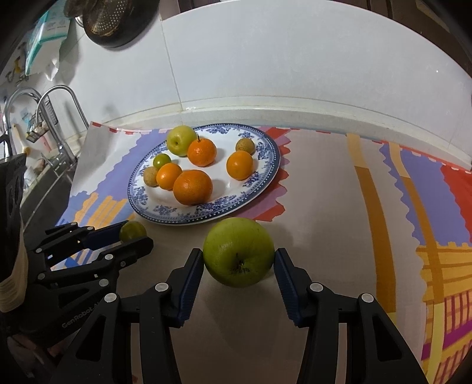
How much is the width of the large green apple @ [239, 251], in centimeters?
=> about 4.5 centimeters
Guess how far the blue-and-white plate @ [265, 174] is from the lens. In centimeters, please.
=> about 20.5 centimeters
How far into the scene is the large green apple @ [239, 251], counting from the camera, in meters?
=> about 0.101 meters
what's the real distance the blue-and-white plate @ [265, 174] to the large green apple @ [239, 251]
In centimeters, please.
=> about 12.4 centimeters
